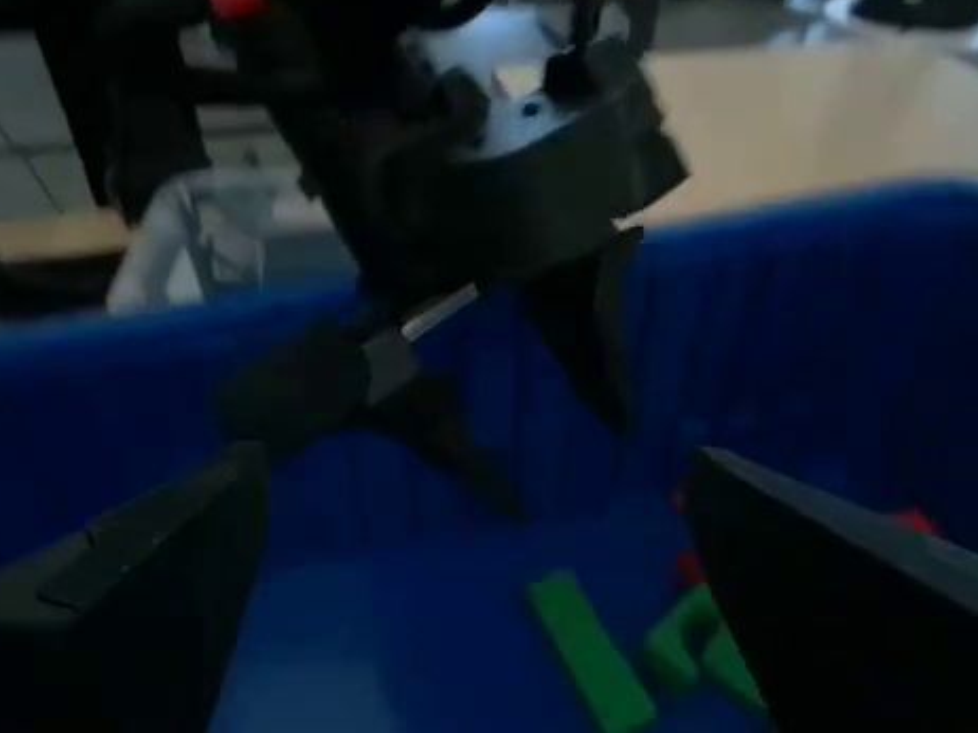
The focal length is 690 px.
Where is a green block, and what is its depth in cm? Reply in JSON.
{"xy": [614, 695], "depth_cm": 35.1}
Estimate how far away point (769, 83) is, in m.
1.03
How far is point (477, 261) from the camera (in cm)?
21.0
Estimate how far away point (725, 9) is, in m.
3.43
